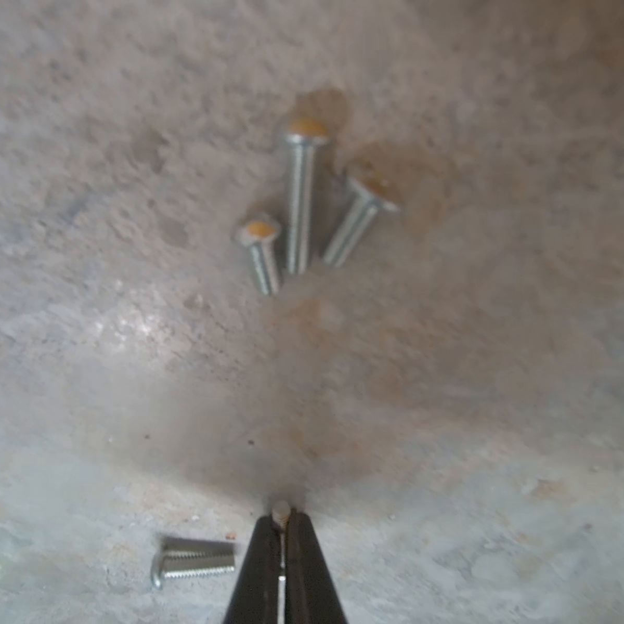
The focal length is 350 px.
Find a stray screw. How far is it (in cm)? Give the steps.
Pixel: (256, 237)
Edges: (251, 220), (280, 279)
Apparent size = √((280 - 251)² + (279 - 220)²) = 66 px
Actual size ≈ 1.2 cm
Depth = focal length · actual size / apparent size = 350 · 1.2 / 66 = 6.4 cm
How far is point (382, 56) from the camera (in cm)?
5.5
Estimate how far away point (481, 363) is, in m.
0.08
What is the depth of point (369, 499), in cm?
9.6
